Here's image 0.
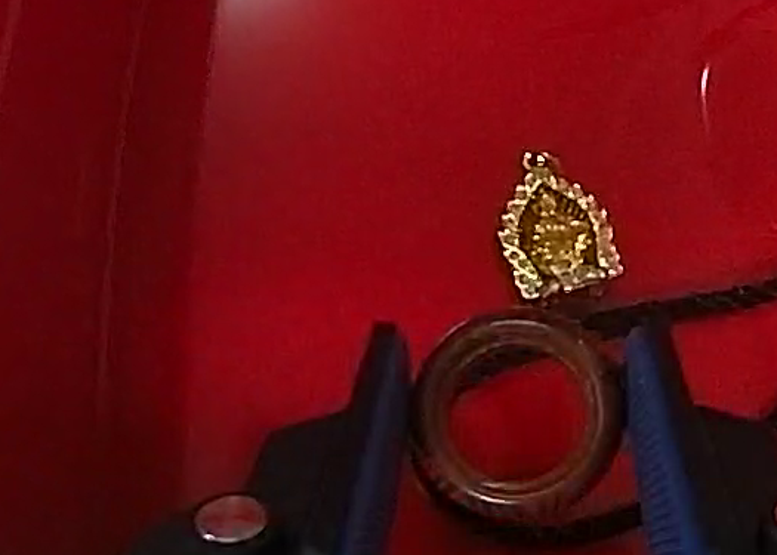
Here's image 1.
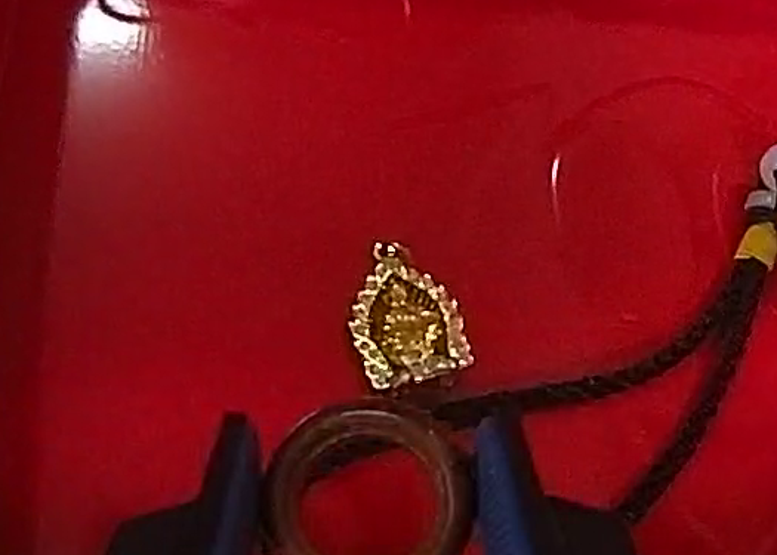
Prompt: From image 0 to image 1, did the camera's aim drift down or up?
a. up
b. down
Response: a

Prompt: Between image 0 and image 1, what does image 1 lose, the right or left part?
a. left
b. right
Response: a

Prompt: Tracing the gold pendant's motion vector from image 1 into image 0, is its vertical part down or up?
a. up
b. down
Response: a

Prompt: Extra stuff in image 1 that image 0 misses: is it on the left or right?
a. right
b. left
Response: a

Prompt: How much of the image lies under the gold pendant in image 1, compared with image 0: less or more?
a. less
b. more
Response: a

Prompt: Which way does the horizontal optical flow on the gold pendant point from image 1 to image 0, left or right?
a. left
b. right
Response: b

